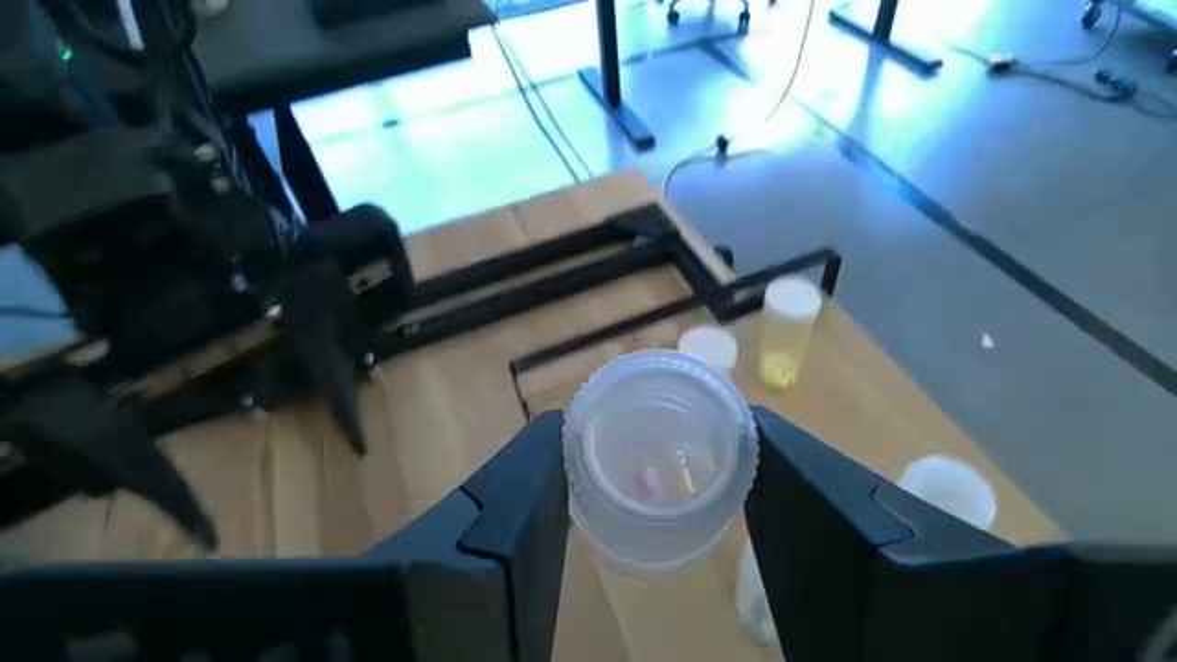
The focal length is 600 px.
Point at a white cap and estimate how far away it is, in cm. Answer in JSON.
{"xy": [708, 342], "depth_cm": 27.1}
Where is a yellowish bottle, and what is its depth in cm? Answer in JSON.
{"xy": [791, 295], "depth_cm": 28.8}
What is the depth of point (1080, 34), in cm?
267.3
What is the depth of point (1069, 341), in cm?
154.5
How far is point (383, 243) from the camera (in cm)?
28.1
